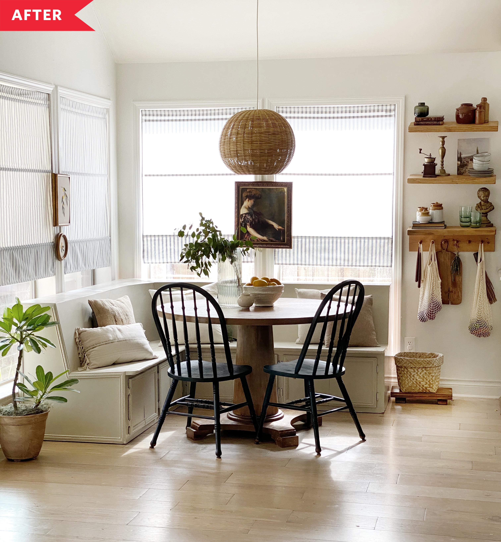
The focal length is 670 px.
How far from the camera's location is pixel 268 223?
5.25 metres

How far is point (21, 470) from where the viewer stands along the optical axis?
3.46m

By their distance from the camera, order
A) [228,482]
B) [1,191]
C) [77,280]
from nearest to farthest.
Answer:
[228,482], [1,191], [77,280]

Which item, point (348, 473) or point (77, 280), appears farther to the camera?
point (77, 280)

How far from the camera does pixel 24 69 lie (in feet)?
13.4

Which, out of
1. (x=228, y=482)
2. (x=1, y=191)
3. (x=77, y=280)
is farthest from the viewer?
(x=77, y=280)

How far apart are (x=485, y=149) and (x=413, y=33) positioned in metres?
0.99

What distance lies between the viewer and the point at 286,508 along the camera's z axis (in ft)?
9.61

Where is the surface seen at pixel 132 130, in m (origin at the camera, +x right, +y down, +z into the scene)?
(-0.96, -1.14, 5.43)

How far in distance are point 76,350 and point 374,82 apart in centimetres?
293

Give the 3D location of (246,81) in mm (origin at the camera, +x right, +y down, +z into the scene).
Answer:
(-30, -1485, 5227)

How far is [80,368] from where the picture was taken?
4.05 metres

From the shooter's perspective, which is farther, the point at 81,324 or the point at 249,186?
the point at 249,186

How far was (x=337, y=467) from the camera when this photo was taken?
345 centimetres

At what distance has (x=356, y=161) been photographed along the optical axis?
5152 mm

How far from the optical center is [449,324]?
198 inches

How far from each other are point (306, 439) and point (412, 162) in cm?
229

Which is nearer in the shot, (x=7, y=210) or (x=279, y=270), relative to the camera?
(x=7, y=210)

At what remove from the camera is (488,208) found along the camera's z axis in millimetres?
4863

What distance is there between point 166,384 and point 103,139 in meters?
2.01

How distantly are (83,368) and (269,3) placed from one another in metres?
2.81

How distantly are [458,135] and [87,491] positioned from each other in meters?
3.55

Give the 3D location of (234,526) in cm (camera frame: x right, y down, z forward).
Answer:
(-6, 105, 275)
